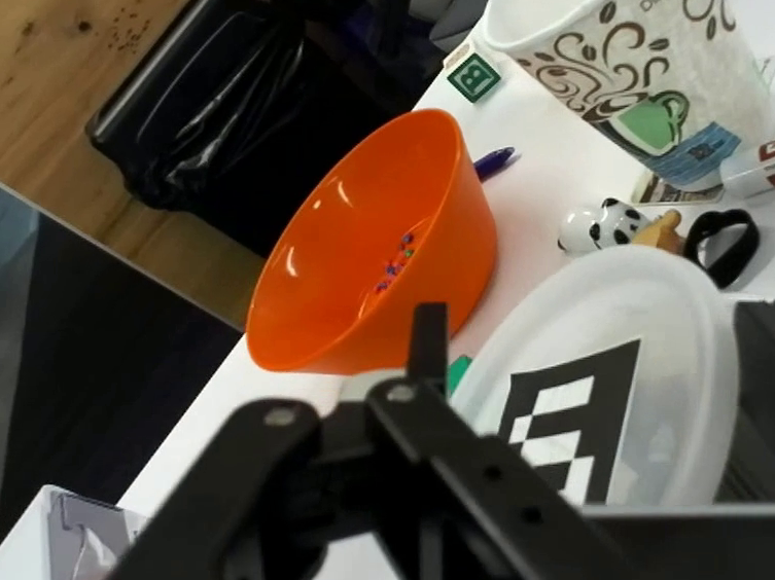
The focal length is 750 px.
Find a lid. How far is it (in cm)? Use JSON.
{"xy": [599, 384], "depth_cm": 20.9}
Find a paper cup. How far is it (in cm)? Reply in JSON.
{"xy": [608, 15], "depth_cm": 27.4}
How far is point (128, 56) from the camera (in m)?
1.831
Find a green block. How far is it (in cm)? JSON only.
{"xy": [471, 77], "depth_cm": 56.3}
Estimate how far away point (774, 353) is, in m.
0.141
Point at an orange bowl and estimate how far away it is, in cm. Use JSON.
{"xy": [384, 250], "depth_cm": 50.5}
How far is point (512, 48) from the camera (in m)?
0.295
